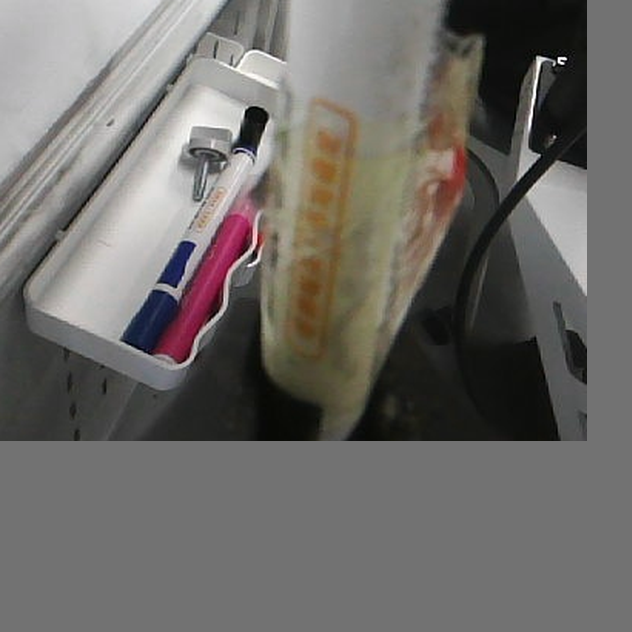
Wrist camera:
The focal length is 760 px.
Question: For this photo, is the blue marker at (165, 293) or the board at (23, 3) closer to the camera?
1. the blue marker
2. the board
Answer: 2

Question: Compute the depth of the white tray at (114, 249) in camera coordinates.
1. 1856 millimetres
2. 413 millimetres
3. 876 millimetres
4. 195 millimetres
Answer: 2

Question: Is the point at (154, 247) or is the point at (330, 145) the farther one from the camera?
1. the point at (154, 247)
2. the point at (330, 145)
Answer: 1

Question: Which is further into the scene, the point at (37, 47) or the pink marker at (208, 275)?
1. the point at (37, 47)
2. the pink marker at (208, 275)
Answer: 2

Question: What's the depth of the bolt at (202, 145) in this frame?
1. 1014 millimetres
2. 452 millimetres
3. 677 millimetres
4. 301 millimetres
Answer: 2

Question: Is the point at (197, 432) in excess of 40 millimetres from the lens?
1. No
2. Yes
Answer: 2

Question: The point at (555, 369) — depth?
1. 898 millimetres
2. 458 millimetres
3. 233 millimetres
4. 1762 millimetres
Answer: 2

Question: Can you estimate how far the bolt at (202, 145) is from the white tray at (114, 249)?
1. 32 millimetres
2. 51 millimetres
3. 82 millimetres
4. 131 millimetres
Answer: 3

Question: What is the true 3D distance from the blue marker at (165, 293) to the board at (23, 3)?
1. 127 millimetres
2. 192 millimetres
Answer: 2

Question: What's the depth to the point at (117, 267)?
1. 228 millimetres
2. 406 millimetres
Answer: 2

